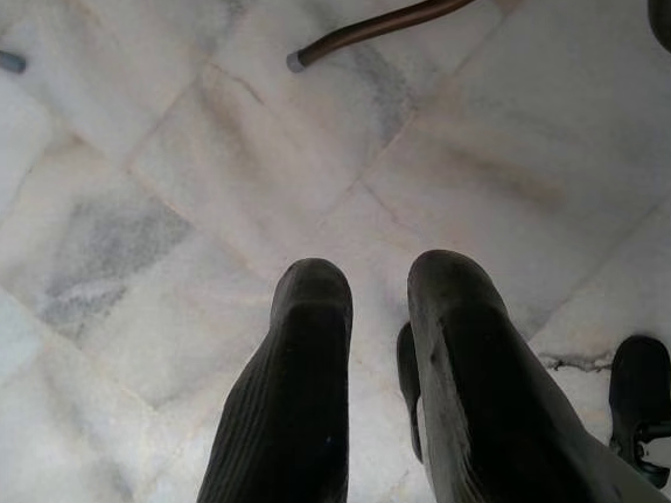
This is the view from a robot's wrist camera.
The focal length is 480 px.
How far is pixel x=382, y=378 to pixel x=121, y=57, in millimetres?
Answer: 618
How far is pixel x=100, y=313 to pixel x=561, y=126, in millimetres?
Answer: 717
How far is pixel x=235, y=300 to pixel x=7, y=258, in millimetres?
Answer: 359
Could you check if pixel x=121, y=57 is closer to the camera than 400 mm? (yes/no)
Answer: no
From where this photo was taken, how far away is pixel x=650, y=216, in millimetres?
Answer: 637
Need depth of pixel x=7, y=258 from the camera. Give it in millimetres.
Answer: 722
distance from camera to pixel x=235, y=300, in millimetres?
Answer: 681
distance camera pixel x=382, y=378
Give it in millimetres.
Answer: 654
